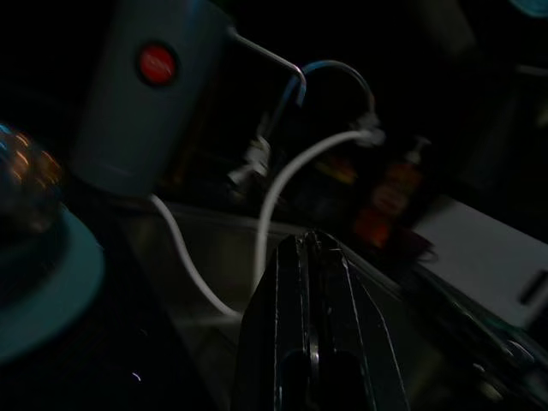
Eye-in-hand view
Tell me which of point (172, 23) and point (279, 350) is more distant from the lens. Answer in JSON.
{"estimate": "point (172, 23)"}
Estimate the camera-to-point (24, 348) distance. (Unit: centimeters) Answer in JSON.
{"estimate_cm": 18.3}
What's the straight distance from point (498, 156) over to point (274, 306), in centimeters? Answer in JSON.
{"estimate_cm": 94.5}
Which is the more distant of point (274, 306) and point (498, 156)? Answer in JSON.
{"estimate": "point (498, 156)"}
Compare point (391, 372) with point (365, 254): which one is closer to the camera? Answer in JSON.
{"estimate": "point (391, 372)"}
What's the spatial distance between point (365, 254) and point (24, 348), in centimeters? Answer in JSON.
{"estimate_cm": 72.8}
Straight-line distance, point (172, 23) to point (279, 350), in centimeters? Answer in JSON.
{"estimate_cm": 39.5}
